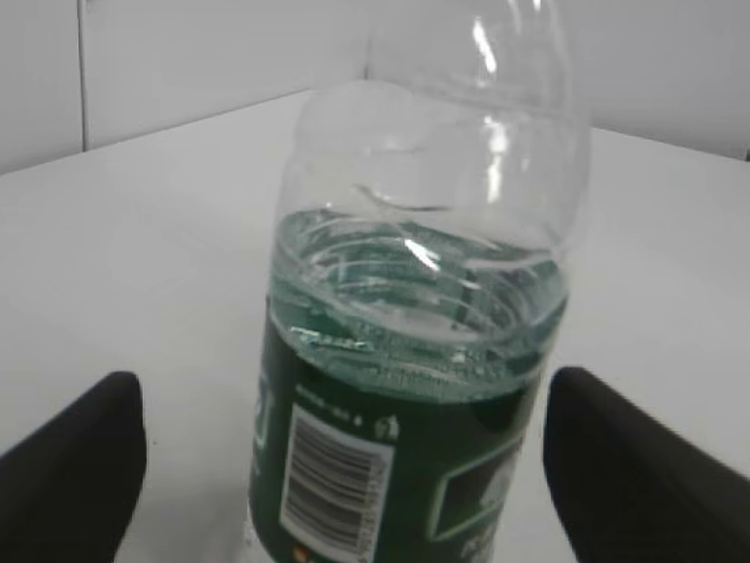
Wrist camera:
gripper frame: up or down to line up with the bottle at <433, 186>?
down

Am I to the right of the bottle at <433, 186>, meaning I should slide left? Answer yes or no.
no

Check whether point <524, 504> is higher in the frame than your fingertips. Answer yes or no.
no

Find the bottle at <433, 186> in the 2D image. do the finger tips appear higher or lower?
lower

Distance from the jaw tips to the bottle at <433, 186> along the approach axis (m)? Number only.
0.325

